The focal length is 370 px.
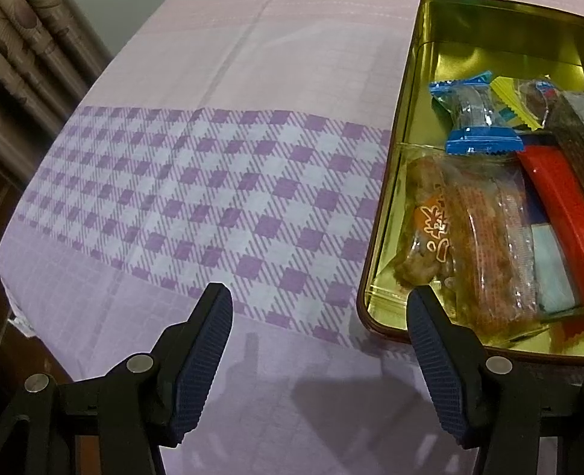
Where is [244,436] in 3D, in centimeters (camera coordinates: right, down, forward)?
(-2.6, 10.2, 17.1)

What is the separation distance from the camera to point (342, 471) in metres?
0.15

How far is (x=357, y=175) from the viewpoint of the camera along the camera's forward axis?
21.5 centimetres

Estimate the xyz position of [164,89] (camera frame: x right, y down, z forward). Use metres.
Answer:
(-0.117, -0.130, 0.302)

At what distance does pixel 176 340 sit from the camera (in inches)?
3.51

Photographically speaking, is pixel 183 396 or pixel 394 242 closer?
pixel 183 396

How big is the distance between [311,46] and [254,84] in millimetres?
60

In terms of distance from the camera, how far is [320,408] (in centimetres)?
16.8

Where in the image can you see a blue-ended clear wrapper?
(475, 114)

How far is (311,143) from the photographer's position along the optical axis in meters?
0.23

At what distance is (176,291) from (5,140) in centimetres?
80.2

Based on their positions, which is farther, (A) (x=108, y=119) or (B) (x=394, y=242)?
(A) (x=108, y=119)

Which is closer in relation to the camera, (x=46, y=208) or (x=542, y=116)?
(x=542, y=116)

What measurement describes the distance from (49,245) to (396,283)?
26.8cm

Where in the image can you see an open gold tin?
[526,3]

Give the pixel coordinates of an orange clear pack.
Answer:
[490,250]

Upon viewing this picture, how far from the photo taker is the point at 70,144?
0.31 metres

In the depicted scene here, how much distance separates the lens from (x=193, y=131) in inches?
10.49

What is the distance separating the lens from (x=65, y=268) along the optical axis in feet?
0.81

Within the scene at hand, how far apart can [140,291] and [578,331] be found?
25.3 cm
